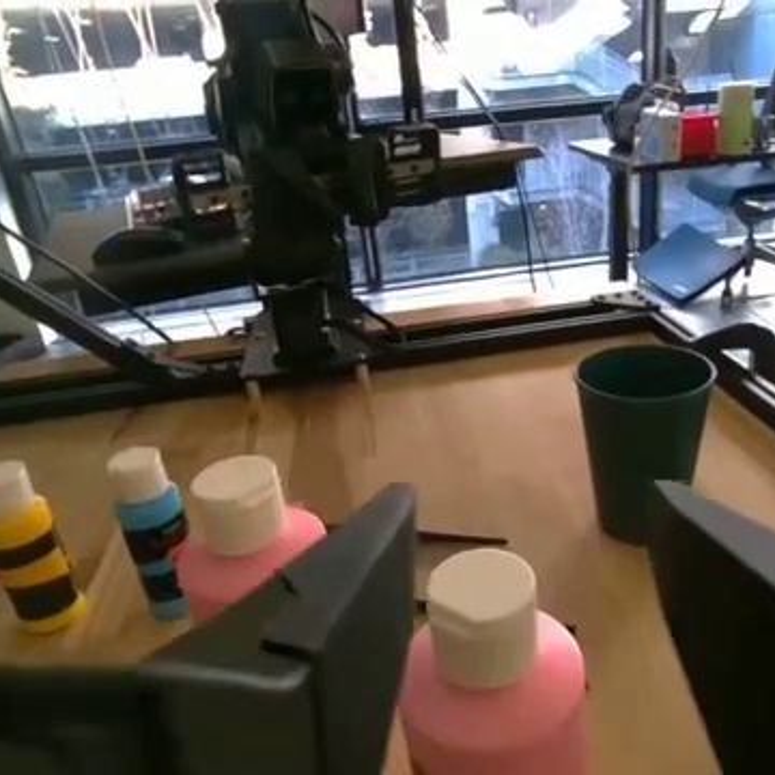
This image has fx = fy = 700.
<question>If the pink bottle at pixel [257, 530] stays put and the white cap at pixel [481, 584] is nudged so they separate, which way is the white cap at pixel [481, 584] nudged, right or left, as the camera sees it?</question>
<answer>Right.</answer>
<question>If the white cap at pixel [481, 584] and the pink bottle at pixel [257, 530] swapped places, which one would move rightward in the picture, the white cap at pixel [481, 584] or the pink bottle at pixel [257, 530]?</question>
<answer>The pink bottle.</answer>
